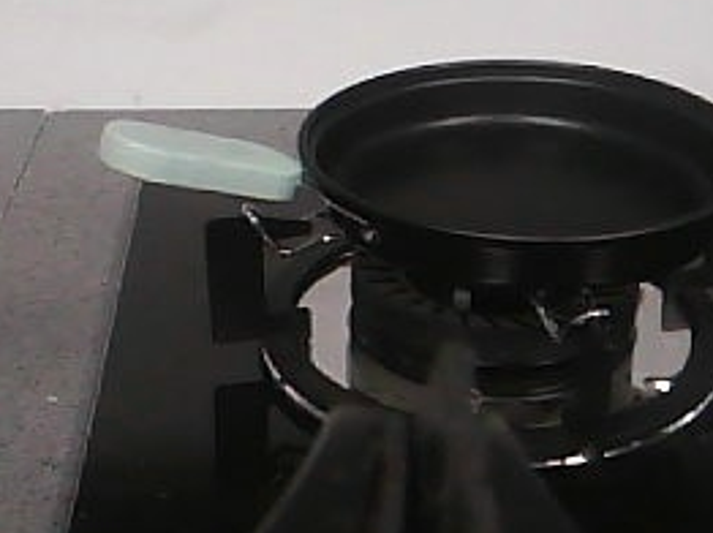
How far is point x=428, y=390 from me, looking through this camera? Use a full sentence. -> Relative to the camera, point x=428, y=390 sits at a depth of 0.427 m.
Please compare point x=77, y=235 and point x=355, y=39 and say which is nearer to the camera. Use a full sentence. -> Between point x=77, y=235 and point x=355, y=39, the one that comes first in depth is point x=77, y=235.
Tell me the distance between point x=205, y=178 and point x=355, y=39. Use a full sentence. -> A straight line from point x=205, y=178 to point x=355, y=39 would be 0.360 m long.
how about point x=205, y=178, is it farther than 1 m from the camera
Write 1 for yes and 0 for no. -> 0
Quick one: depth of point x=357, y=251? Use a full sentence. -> From where the picture was taken, point x=357, y=251 is about 0.482 m away.
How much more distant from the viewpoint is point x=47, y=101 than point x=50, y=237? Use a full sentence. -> Relative to point x=50, y=237, point x=47, y=101 is further back by 0.142 m.
